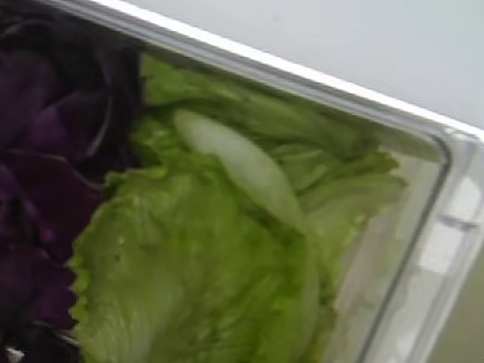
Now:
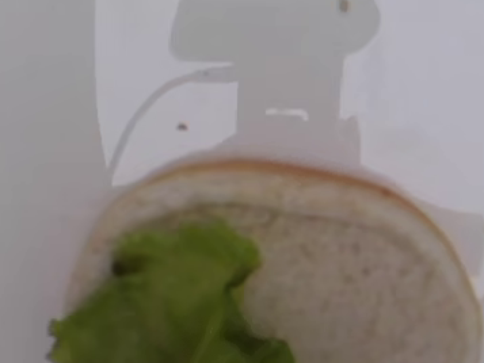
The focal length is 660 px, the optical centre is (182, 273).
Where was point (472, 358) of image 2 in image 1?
out of view
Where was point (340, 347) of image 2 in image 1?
out of view
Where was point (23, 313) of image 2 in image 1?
out of view
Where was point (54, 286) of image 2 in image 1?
out of view
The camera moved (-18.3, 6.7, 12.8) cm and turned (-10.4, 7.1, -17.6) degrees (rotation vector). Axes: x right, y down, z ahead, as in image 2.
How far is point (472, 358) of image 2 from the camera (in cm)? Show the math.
Same point in image 1: out of view, so can't triangulate
Depth ≈ 13.4 cm
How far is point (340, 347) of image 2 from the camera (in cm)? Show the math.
Same point in image 1: out of view, so can't triangulate
Depth ≈ 13.7 cm
